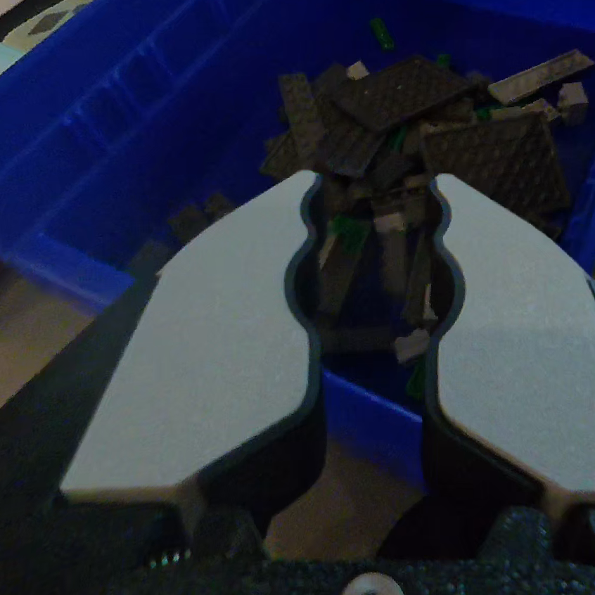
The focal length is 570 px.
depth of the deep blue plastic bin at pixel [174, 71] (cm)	27.0
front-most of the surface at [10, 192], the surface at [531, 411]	surface at [531, 411]
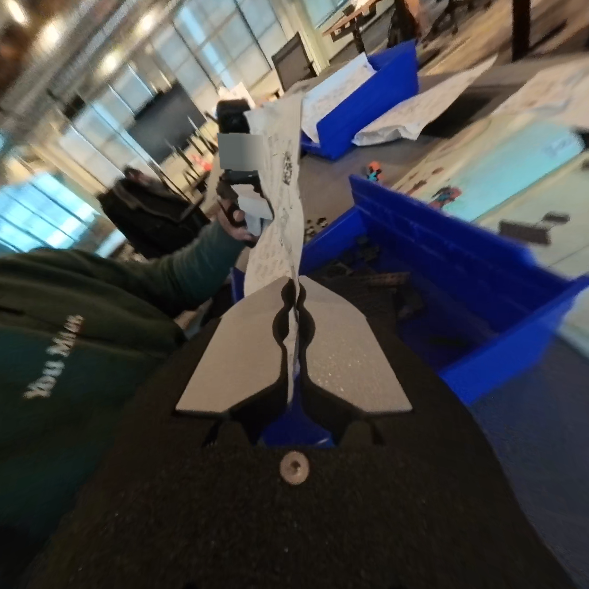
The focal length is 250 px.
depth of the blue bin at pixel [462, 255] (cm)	19.9
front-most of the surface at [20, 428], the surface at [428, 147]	surface at [20, 428]
